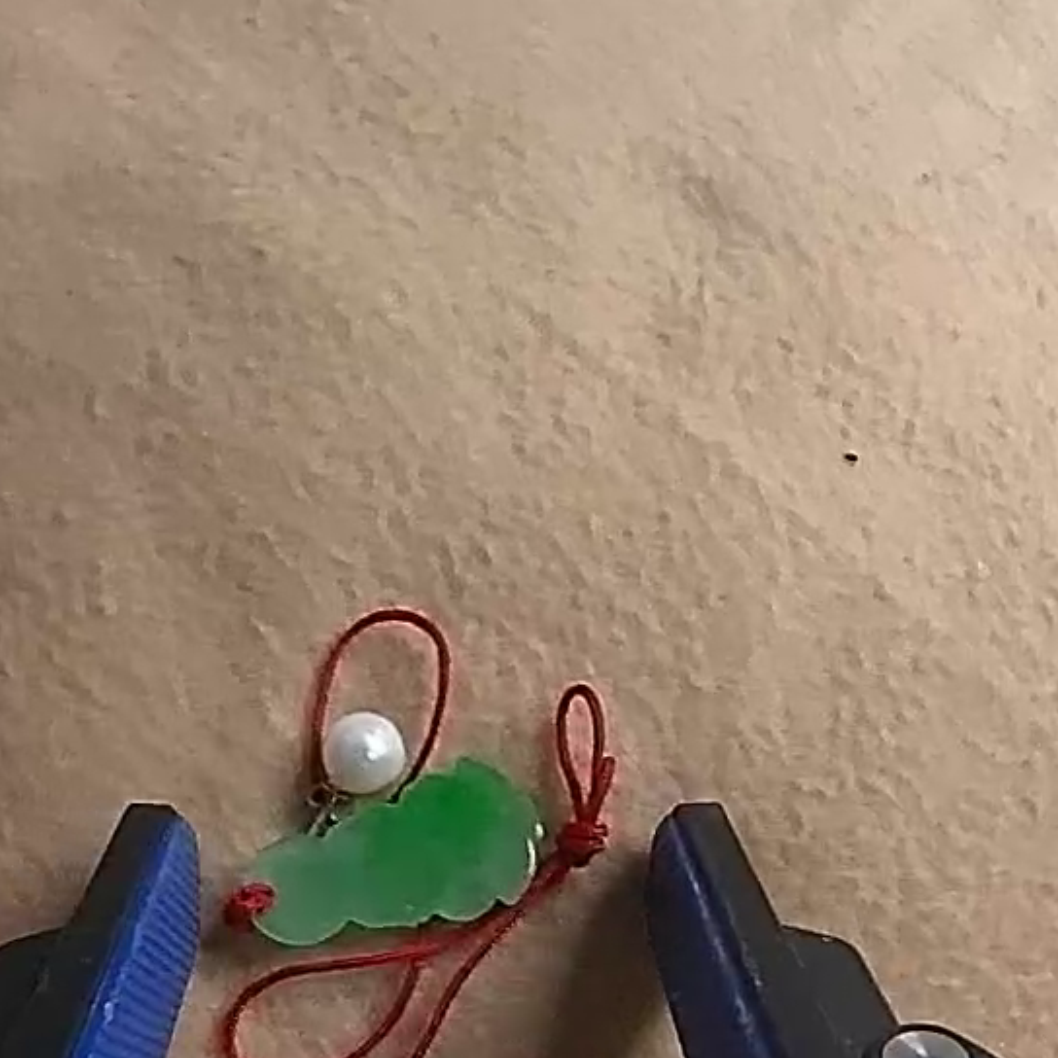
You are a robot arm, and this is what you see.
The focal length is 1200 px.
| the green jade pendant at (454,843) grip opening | 1.4 cm |
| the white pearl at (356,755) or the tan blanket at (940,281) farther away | the tan blanket |
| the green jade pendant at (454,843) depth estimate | 12.4 cm |
